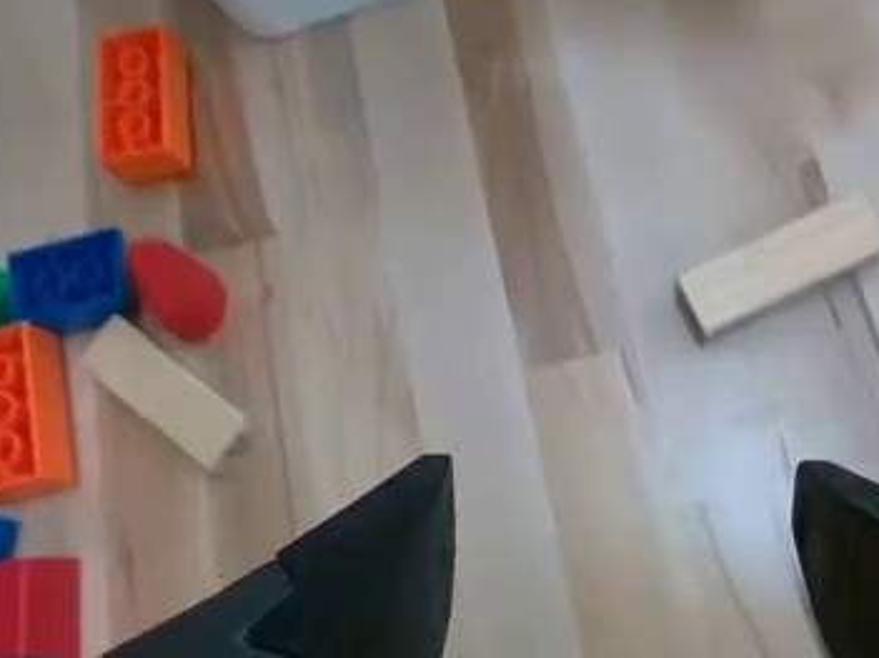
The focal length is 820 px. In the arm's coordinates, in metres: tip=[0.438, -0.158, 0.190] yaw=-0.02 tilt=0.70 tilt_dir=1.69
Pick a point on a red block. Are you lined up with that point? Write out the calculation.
Red block: pixel (11, 596)
Where the gripper would land, going straight down: (647, 582)
Error right in the image ≈ -0.221 m
Error up in the image ≈ -0.007 m
Image right, in the arm's axes = (cos(yaw), sin(yaw)) = (cos(-0.02), sin(-0.02)) = (1.000, -0.020)
Image up, in the arm's axes = (-sin(yaw), cos(yaw)) = (0.020, 1.000)
Move = error right × image right + error up × image up = -0.221 × (1.000, -0.020) + (-0.007) × (0.020, 1.000) = (-0.221, -0.003) m
New position = tip + move = (0.438, -0.158) + (-0.221, -0.003) = (0.217, -0.161) m
Length of the move = √((-0.221)² + (-0.003)²) = 0.221 m
Lined up (within 0.02 m)? 0.221 ≥ 0.02, so no
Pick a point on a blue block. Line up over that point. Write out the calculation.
Blue block: pixel (68, 273)
Where the gripper would land, going straight down: (647, 582)
Error right in the image ≈ -0.227 m
Error up in the image ≈ 0.118 m
Image right, in the arm's axes = (cos(yaw), sin(yaw)) = (cos(-0.02), sin(-0.02)) = (1.000, -0.020)
Image up, in the arm's axes = (-sin(yaw), cos(yaw)) = (0.020, 1.000)
Move = error right × image right + error up × image up = -0.227 × (1.000, -0.020) + 0.118 × (0.020, 1.000) = (-0.225, 0.123) m
New position = tip + move = (0.438, -0.158) + (-0.225, 0.123) = (0.213, -0.035) m
Length of the move = √((-0.225)² + 0.123²) = 0.256 m
Already lined up (within 0.02 m)? 0.256 ≥ 0.02, so no
